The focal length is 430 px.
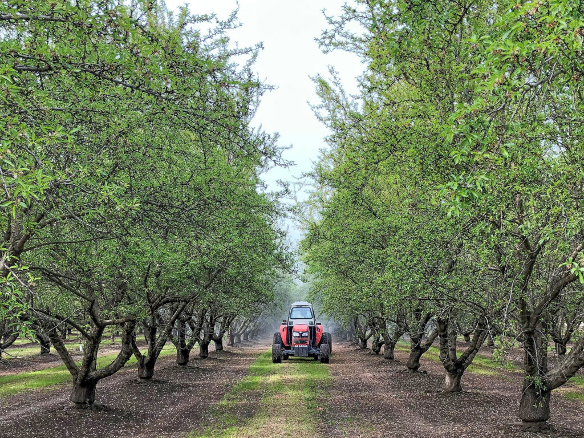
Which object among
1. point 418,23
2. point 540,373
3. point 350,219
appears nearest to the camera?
point 418,23

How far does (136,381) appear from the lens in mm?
18031

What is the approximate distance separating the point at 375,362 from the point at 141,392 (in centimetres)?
1577

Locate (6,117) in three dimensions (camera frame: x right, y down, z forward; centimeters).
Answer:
(-317, -113, 477)

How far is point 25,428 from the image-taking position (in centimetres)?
1084

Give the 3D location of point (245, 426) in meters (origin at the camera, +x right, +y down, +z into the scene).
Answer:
(-1.19, 5.31, 10.98)

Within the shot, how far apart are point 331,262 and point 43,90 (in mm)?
15326

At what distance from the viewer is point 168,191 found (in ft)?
30.8

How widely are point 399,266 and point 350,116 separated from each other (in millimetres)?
3949

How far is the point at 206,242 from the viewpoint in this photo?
8.05 metres

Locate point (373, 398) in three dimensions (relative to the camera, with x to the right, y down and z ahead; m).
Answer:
(2.81, 6.21, 14.81)

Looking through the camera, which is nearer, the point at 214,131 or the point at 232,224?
the point at 214,131

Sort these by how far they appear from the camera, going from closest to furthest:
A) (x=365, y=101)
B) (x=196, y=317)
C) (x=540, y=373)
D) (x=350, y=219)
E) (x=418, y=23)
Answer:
(x=418, y=23), (x=540, y=373), (x=365, y=101), (x=350, y=219), (x=196, y=317)

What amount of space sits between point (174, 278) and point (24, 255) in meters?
3.86

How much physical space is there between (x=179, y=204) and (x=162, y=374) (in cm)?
1491

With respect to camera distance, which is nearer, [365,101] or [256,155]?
[256,155]

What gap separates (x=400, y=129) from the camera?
1011 centimetres

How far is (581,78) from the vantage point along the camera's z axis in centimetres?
506

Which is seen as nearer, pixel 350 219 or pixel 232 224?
pixel 232 224

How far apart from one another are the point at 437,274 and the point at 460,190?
26.0 feet

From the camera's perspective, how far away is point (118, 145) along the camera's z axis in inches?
323

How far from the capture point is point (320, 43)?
32.0 ft

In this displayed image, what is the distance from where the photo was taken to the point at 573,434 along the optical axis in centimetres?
934
